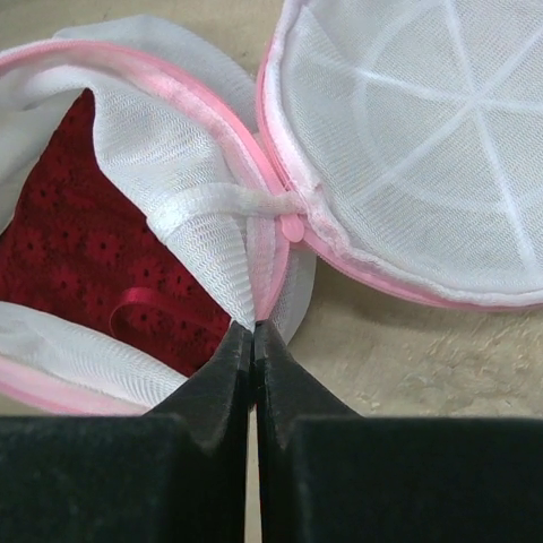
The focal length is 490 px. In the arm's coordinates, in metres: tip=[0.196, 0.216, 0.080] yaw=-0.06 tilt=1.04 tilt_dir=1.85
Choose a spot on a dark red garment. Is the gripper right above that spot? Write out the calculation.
Dark red garment: pixel (77, 263)
Where the gripper would land: (336, 322)
Offset right in the picture ≈ -0.095 m
Offset up in the picture ≈ 0.025 m
Picture right, in the arm's axes = (cos(yaw), sin(yaw)) = (cos(-0.06), sin(-0.06)) = (0.998, -0.060)
Picture up, in the arm's axes = (-sin(yaw), cos(yaw)) = (0.060, 0.998)
Move = offset right × picture right + offset up × picture up = -0.095 × (0.998, -0.060) + 0.025 × (0.060, 0.998) = (-0.093, 0.031) m
Target = tip + move = (0.196, 0.216) + (-0.093, 0.031) = (0.103, 0.247) m
Length of the move = √((-0.093)² + 0.031²) = 0.098 m
Lined up (within 0.02 m)? 0.098 ≥ 0.02, so no
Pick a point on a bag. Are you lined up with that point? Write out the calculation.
Bag: pixel (483, 147)
Where the gripper would land: (336, 322)
Offset right in the picture ≈ 0.060 m
Offset up in the picture ≈ 0.068 m
Picture right, in the arm's axes = (cos(yaw), sin(yaw)) = (cos(-0.06), sin(-0.06)) = (0.998, -0.060)
Picture up, in the arm's axes = (-sin(yaw), cos(yaw)) = (0.060, 0.998)
Move = offset right × picture right + offset up × picture up = 0.060 × (0.998, -0.060) + 0.068 × (0.060, 0.998) = (0.064, 0.064) m
Target = tip + move = (0.196, 0.216) + (0.064, 0.064) = (0.260, 0.280) m
Length of the move = √(0.064² + 0.064²) = 0.091 m
Lined up (within 0.02 m)? 0.091 ≥ 0.02, so no
